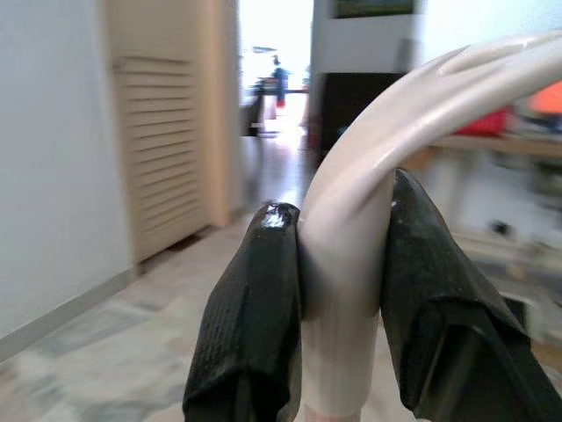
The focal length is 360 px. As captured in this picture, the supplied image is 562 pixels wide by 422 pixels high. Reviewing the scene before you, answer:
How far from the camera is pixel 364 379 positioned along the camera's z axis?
103 millimetres

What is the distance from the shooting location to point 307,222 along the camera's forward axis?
0.07 metres

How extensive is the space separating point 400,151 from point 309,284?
0.113 feet

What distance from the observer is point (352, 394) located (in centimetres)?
10.2

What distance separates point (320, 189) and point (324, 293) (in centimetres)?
2.3

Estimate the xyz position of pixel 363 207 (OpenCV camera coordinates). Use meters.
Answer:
(0.015, 0.000, 0.066)

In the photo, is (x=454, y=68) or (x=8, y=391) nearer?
(x=454, y=68)

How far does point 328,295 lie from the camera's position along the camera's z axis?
7.7 centimetres

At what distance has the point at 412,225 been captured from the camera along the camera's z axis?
0.07 metres

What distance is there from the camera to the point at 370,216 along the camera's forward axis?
6.8 cm

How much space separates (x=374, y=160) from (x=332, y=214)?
13 millimetres

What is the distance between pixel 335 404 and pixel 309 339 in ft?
0.09

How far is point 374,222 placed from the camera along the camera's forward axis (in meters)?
0.07

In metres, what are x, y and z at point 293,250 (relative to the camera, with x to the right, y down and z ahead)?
(0.002, 0.009, 0.071)

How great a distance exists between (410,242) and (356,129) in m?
0.02

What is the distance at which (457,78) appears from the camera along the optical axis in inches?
2.51

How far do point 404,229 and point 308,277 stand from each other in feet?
0.07

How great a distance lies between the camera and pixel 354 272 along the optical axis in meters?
0.07

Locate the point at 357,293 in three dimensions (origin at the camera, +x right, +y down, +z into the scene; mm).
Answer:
(16, 19, 76)

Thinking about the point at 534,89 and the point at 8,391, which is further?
the point at 8,391
